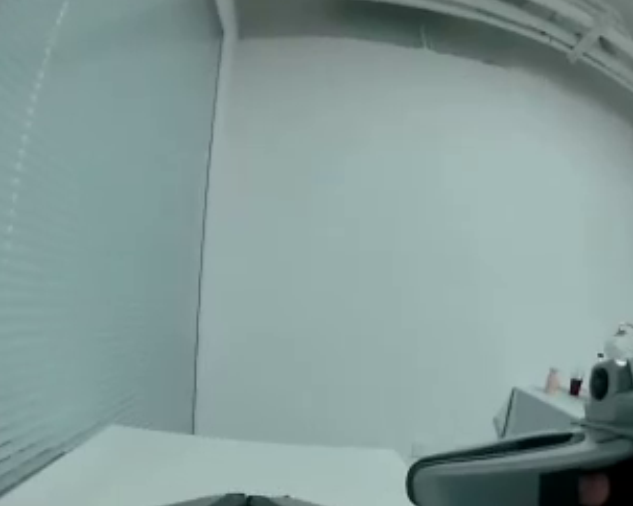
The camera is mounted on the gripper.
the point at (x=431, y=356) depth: 148 centimeters.
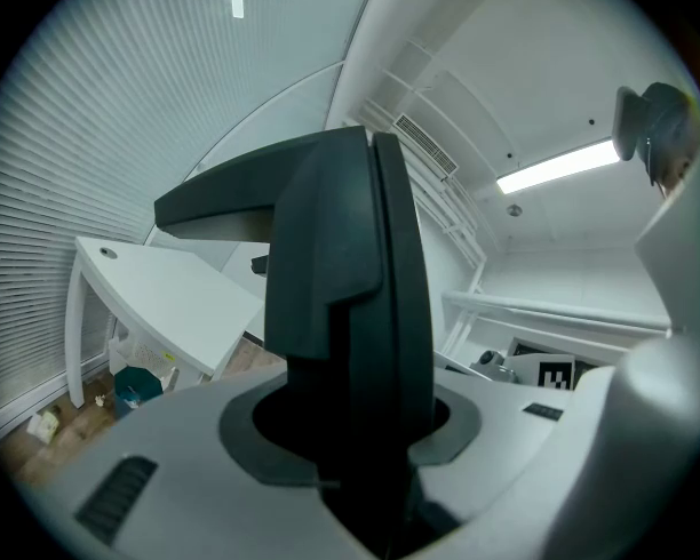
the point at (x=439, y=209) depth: 217 centimeters.
